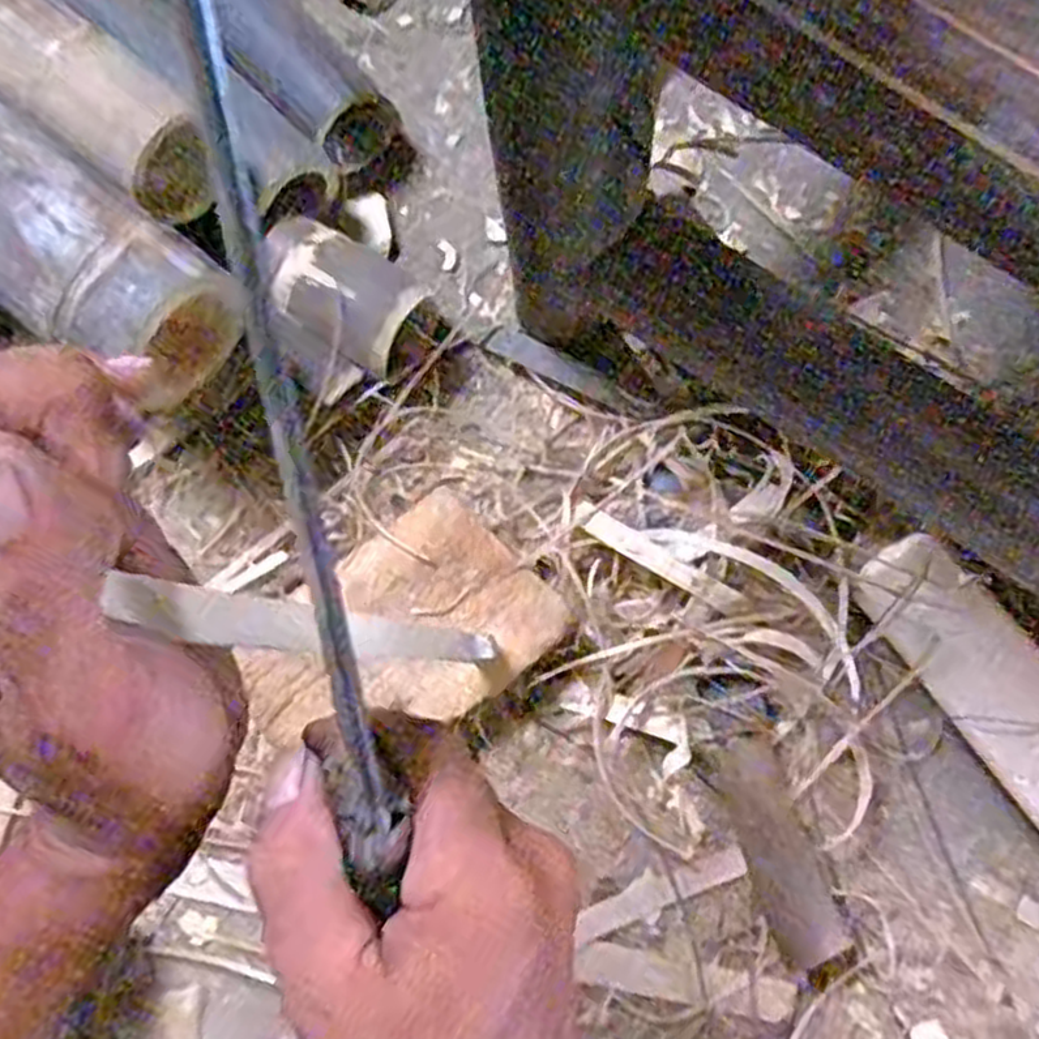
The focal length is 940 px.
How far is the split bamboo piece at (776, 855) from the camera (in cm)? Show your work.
Edge pixels: (730, 739), (823, 966)
Physical size ≈ 14.0 cm
Apparent size = √((823 − 730)² + (966 − 739)²) = 245 px
Depth = focal length × physical size ÷ apparent size = 940 × 14.0 ÷ 245 = 53.7 cm
